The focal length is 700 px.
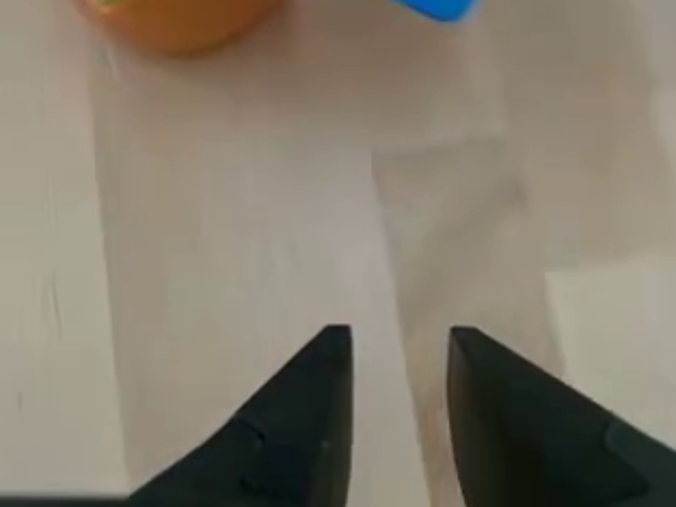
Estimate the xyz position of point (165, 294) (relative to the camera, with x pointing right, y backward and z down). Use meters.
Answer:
(-0.056, -0.228, 0.013)

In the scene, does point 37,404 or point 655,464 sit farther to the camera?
point 37,404

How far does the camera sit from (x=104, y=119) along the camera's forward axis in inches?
9.38

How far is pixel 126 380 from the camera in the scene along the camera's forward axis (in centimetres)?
22.4

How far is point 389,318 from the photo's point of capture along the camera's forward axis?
222mm

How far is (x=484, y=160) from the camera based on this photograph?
0.229 metres

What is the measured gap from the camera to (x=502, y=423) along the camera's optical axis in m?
0.078

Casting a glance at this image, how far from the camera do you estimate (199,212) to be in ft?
0.759

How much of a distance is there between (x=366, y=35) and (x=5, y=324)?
0.154m

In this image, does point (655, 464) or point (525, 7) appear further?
point (525, 7)

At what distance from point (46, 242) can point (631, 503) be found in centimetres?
21.4

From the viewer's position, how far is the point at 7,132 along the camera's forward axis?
239 millimetres

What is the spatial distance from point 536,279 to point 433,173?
0.047 meters

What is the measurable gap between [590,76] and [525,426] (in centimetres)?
18.7

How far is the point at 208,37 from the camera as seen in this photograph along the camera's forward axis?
0.228 metres

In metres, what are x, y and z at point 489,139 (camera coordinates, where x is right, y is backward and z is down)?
(0.049, -0.230, -0.038)

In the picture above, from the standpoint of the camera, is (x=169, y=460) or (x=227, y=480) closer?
(x=227, y=480)

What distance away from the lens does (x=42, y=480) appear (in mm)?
220

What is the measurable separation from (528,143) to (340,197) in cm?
6.4

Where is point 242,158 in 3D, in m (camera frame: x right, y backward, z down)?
(-0.032, -0.233, -0.032)

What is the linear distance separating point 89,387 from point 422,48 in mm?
156
